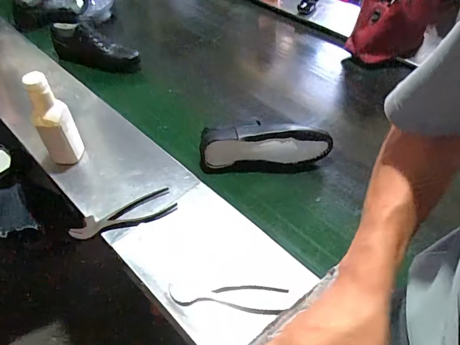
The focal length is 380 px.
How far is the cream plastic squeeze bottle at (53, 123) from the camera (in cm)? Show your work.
Endpoints: (30, 71), (74, 164)
Physical size ≈ 21.0 cm
Apparent size = √((74 − 30)² + (164 − 71)²) = 103 px
Depth = focal length × physical size ÷ apparent size = 380 × 21.0 ÷ 103 = 77.5 cm
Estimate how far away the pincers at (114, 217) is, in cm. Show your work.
Endpoints: (76, 239), (175, 201)
Physical size ≈ 20.5 cm
Apparent size = √((175 − 76)² + (239 − 201)²) = 106 px
Depth = focal length × physical size ÷ apparent size = 380 × 20.5 ÷ 106 = 73.5 cm
